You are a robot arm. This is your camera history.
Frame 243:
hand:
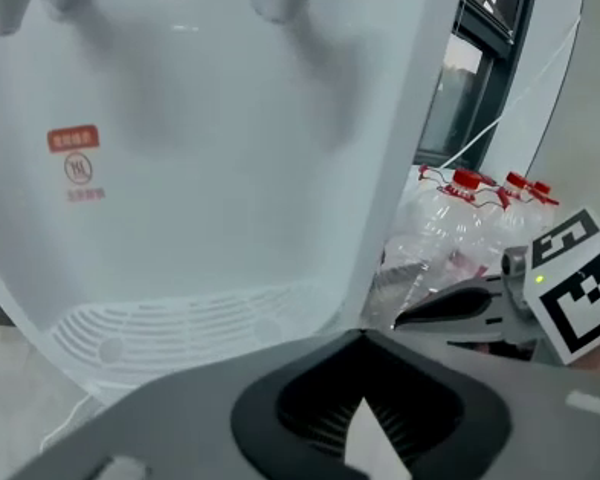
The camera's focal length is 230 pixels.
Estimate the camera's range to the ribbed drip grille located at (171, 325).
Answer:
Around 161 mm
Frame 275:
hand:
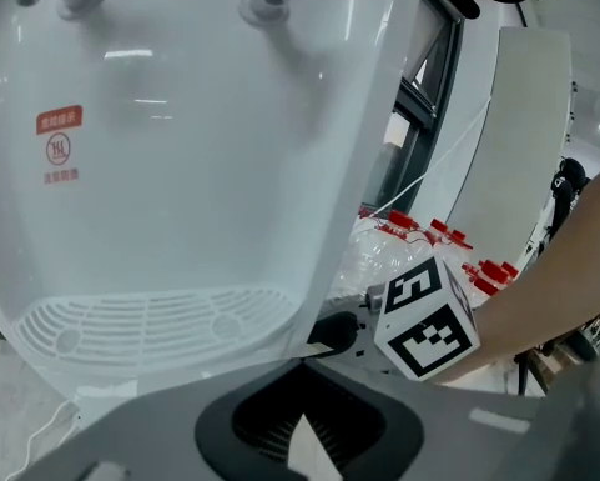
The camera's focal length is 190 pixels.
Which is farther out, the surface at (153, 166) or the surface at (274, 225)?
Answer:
The surface at (274, 225)
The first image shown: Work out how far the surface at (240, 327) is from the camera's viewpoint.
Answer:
Around 167 mm
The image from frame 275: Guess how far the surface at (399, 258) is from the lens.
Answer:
Around 469 mm
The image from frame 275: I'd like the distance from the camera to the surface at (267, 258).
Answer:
Around 151 mm
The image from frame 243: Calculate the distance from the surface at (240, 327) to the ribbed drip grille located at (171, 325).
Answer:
Around 50 mm
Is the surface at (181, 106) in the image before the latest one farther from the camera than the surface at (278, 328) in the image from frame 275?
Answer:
Nope
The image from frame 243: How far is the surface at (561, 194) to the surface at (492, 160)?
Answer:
Around 390 mm
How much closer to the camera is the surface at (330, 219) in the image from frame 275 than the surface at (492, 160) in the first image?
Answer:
705 mm
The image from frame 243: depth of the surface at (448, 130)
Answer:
Around 1043 mm
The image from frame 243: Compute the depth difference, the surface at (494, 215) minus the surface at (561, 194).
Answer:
Around -140 mm
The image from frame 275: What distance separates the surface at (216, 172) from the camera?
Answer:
Around 109 mm
